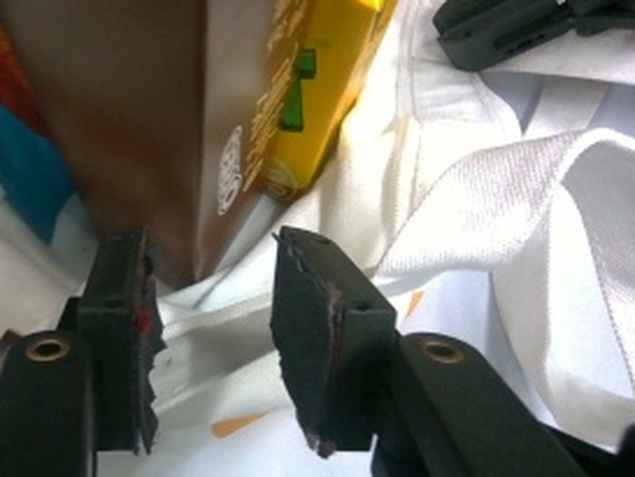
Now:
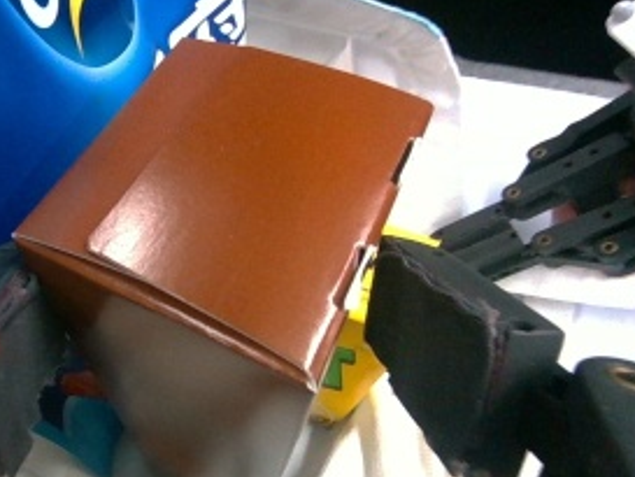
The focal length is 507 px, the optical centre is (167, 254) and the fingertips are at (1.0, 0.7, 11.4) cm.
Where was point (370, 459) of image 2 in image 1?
[328, 211]
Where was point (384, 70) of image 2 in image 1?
out of view
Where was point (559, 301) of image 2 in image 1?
[588, 80]
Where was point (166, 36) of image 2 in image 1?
out of view
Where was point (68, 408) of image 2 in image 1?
out of view
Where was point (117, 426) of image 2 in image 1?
[66, 185]
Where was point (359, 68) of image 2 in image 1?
out of view
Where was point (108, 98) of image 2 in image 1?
out of view
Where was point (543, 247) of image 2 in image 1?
[580, 3]
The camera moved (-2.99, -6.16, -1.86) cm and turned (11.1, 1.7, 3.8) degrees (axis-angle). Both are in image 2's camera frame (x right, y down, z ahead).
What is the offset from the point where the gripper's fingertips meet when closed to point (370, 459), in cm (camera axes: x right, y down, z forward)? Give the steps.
Same point in image 1: (328, 211)
Lens distortion: small
Corrected for the turn = (328, 211) rotated by (-11.1, -1.7, -3.8) degrees = (312, 299)
Parallax in y = 299 - 459 = -160 px
Pixels from centre = 299 - 254 = 45 px
Depth = (focal length * move down - pixels from centre * move ahead) / parallax = (507 * (-6.16) - 45 * (-1.86)) / (-160) = (-3123.12 - (-83.7)) / (-160) = -3039.42 / (-160) = 19.0 cm
Right of the camera = (x - centre x) * depth / focal length = (370 - 167) * 19.0 / 507 = 7.6 cm
Down from the camera = (y - centre y) * depth / focal length = (459 - 254) * 19.0 / 507 = 7.7 cm
From the fingertips = (right, down, depth) - fingertips = (7.6, 7.7, 19.0) - (1.0, 0.7, 11.4) = (6.6, 7.0, 7.6) cm
Between the fingers? no
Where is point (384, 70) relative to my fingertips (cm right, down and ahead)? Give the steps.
Same point in image 1: out of view, so can't triangulate
Depth by eye: about 24.5 cm
Right of the camera = (x - centre x) * depth / focal length = (384 - 167) * 24.5 / 507 = 10.5 cm
Down from the camera = (y - centre y) * depth / focal length = (70 - 254) * 24.5 / 507 = -8.9 cm
From the fingertips = (right, down, depth) - fingertips = (10.5, -8.9, 24.5) - (1.0, 0.7, 11.4) = (9.5, -9.6, 13.1) cm
Between the fingers? no
